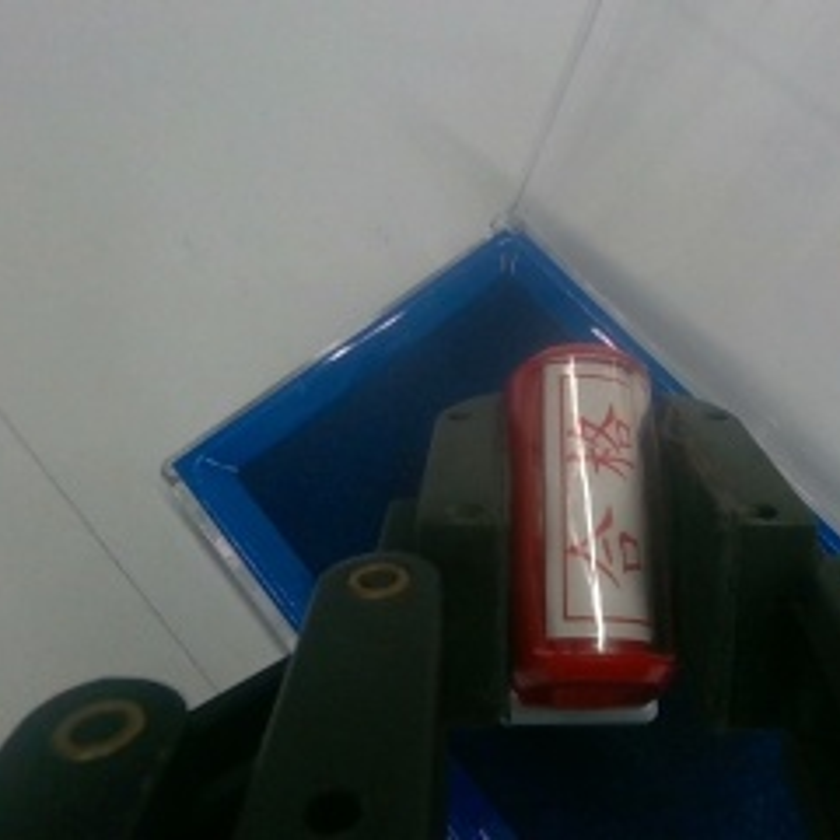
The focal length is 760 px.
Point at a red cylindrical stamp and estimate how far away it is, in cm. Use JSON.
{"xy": [593, 663], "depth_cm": 7.8}
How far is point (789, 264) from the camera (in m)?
0.18
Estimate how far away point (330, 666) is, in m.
0.06
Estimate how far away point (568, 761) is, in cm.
12.0
